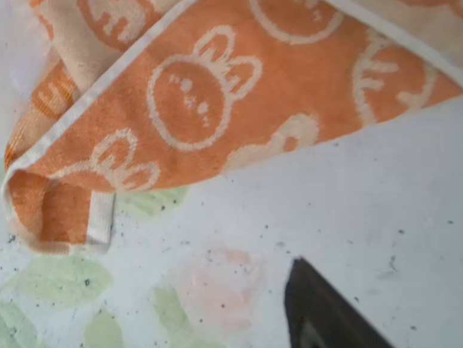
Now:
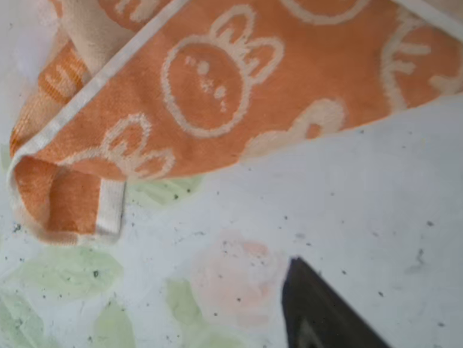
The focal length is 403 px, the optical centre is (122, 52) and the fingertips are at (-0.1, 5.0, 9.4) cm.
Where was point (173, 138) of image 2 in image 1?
[159, 152]
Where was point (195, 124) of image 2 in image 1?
[179, 138]
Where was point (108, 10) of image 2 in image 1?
[96, 31]
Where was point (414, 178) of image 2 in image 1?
[385, 188]
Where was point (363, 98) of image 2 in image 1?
[336, 112]
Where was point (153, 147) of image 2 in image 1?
[139, 161]
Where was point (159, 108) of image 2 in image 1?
[145, 124]
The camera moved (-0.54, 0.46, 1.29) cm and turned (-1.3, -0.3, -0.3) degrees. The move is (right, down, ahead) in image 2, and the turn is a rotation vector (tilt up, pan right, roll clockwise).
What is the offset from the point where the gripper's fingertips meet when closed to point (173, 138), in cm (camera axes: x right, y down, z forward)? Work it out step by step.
Match in image 1: (159, 152)
Lens distortion: small
Corrected for the turn = (159, 152) rotated by (1.3, 0.3, 0.3) degrees = (160, 143)
Shift in x = 160 - 173 = -13 px
Pixels from centre = 160 - 122 = 38 px
Depth = (focal length * move right - pixels from centre * move ahead) / shift = (403 * (-0.54) - 38 * 1.29) / (-13) = (-217.62 - 49.02) / (-13) = -266.64 / (-13) = 20.5 cm
Right of the camera ~ 2.6 cm
Down from the camera ~ 4.1 cm
Offset = (right, down, depth) - fingertips = (2.6, 4.1, 20.5) - (-0.1, 5.0, 9.4) = (2.7, -0.9, 11.1) cm
Between the fingers? no
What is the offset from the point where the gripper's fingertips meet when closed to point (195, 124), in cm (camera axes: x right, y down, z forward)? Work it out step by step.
Match in image 1: (179, 138)
Lens distortion: small
Corrected for the turn = (179, 138) rotated by (1.3, 0.3, 0.3) degrees = (180, 129)
Shift in x = 180 - 195 = -15 px
Pixels from centre = 180 - 122 = 58 px
Depth = (focal length * move right - pixels from centre * move ahead) / shift = (403 * (-0.54) - 58 * 1.29) / (-15) = (-217.62 - 74.82) / (-15) = -292.44 / (-15) = 19.5 cm
Right of the camera ~ 3.5 cm
Down from the camera ~ 3.2 cm
Offset = (right, down, depth) - fingertips = (3.5, 3.2, 19.5) - (-0.1, 5.0, 9.4) = (3.6, -1.8, 10.1) cm
Between the fingers? no
